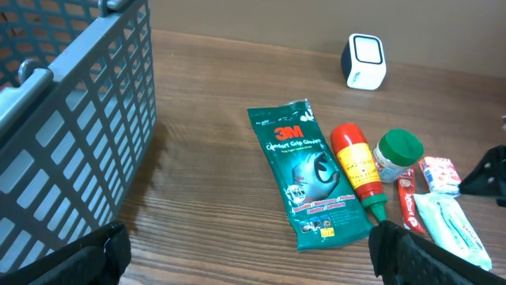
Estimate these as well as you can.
Prompt: Name the smaller of the two real objects: the green lid located at (401, 147) or the pack located at (329, 221).
Response: The green lid

Prompt: Image-space vertical direction of the pack located at (329, 221) relative to the green lid located at (401, 147): up or down?
Response: Down

Prompt: i want the small red packet located at (406, 179) where the pack located at (329, 221) is. how far left/right, up/down and forward/back in camera terms? No need to be exact.
Response: 7in left, 2in down and 3in back

Prompt: For the green lid located at (401, 147) to end up horizontally centred in the image, which way sideways does it need to move?
Response: Left

